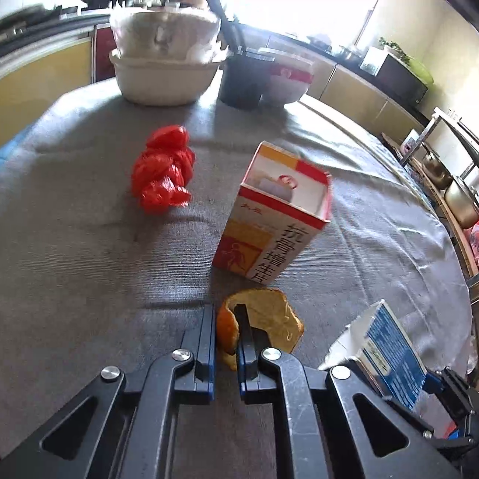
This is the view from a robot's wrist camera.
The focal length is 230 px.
- the small orange-and-white cardboard box distance to camera: 10.4 cm
- object width the small orange-and-white cardboard box: 4.6 cm
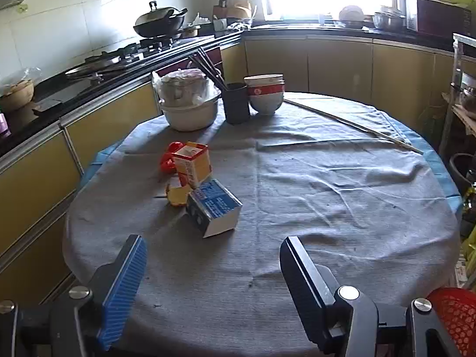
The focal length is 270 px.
- the box at (212, 206) distance to camera: 41.2 cm
- object width the box at (212, 206): 7.4 cm
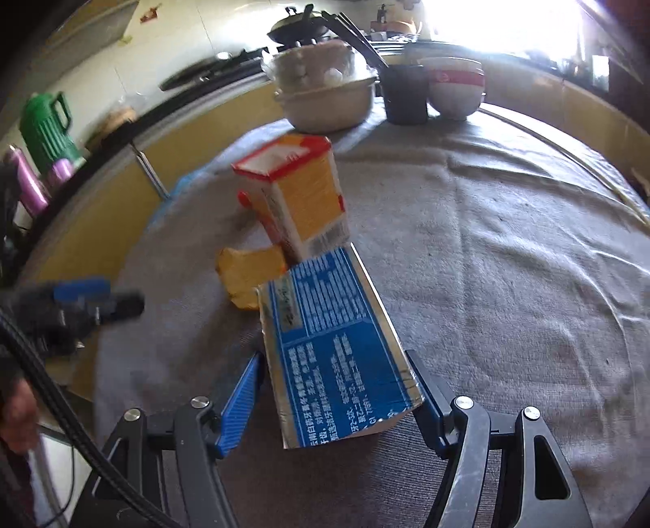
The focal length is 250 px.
- the box at (341, 375) distance to camera: 9.1 cm
